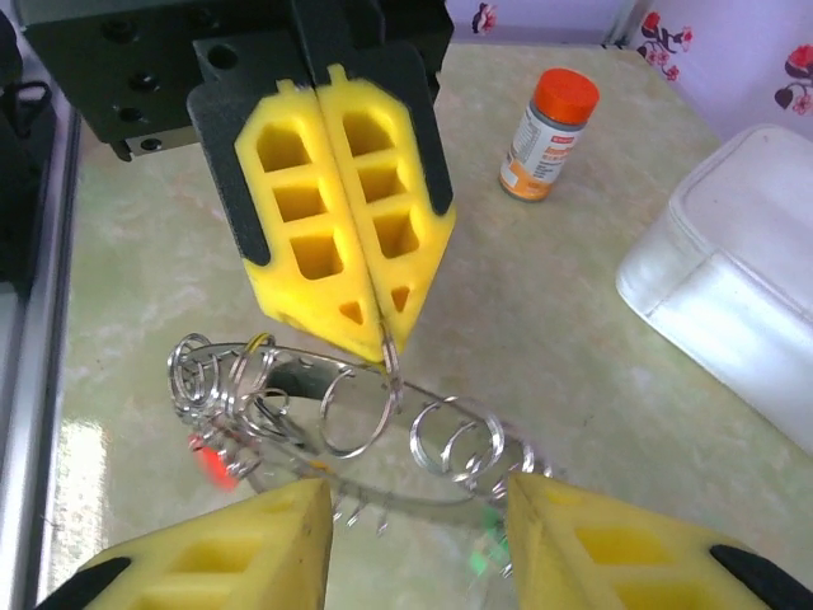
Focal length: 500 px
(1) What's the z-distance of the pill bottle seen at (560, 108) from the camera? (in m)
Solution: about 0.395 meters
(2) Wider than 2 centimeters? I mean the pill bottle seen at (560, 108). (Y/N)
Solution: Y
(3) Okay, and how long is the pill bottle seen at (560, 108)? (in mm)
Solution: about 114 millimeters
